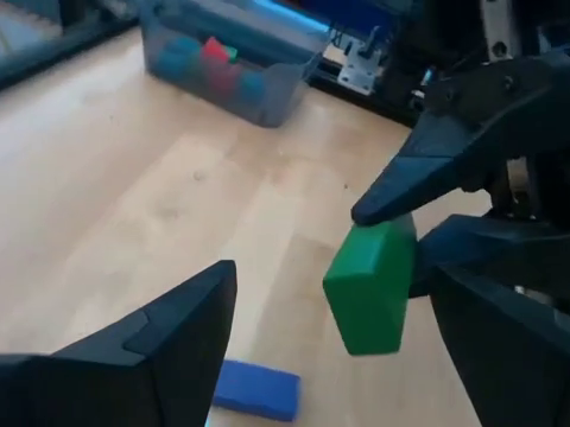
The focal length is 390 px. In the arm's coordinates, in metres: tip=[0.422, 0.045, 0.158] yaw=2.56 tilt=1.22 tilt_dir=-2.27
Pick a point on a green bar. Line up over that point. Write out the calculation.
Green bar: pixel (369, 288)
Going straight down, the gripper lands at: (333, 284)
Error right in the image ~ 0.007 m
Error up in the image ~ -0.006 m
Image right, in the arm's axes = (cos(yaw), sin(yaw)) = (cos(2.56), sin(2.56)) = (-0.836, 0.549)
Image up, in the arm's axes = (-sin(yaw), cos(yaw)) = (-0.549, -0.836)
Move = error right * image right + error up * image up = 0.007 * (-0.836, 0.549) + (-0.006) * (-0.549, -0.836) = (-0.003, 0.009) m
New position = tip + move = (0.422, 0.045) + (-0.003, 0.009) = (0.419, 0.054) m
Length of the move = sqrt((-0.003)**2 + 0.009**2) = 0.009 m
Lined up before the move (within 0.02 m)? 0.009 < 0.02, so yes
